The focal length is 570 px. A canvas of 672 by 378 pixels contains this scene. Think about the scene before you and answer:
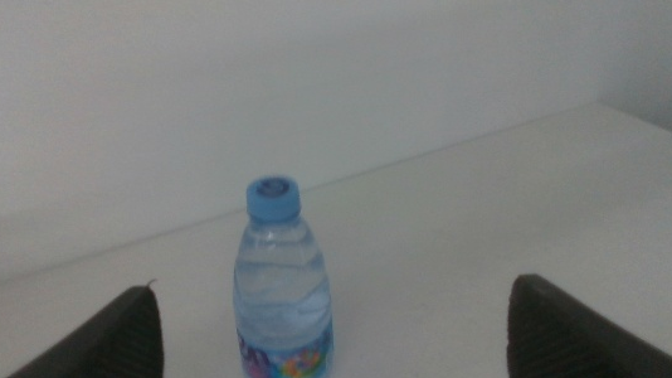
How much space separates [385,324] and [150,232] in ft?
0.876

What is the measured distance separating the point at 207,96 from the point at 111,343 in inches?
18.31

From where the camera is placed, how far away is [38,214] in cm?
51.6

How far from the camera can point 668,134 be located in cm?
69.6

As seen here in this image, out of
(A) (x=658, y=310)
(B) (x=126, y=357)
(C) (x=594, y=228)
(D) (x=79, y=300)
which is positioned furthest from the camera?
(C) (x=594, y=228)

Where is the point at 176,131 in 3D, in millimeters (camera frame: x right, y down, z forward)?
(-152, -55, 539)

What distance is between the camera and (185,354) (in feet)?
1.461

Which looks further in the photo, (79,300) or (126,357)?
(79,300)

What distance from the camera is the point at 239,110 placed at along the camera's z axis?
55.9 centimetres

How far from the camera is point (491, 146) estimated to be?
2.281 feet

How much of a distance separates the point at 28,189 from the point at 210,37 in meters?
0.212

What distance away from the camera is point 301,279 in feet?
1.151

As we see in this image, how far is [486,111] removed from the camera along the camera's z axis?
71.7cm

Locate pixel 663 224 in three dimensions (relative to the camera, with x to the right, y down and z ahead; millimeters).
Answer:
(306, 33, 548)

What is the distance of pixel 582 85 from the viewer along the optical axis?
0.772 metres

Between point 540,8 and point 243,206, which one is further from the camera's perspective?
point 540,8

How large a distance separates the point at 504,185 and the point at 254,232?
368 mm

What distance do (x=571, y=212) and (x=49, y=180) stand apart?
1.623 ft

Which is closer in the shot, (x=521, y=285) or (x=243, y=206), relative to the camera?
(x=521, y=285)

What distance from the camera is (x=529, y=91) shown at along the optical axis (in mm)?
733

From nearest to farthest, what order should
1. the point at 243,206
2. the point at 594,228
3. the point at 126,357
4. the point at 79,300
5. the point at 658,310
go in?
the point at 126,357
the point at 658,310
the point at 79,300
the point at 594,228
the point at 243,206

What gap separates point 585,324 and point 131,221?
53.0 cm

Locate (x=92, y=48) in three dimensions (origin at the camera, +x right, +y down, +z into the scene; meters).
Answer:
(-0.202, -0.116, 0.465)
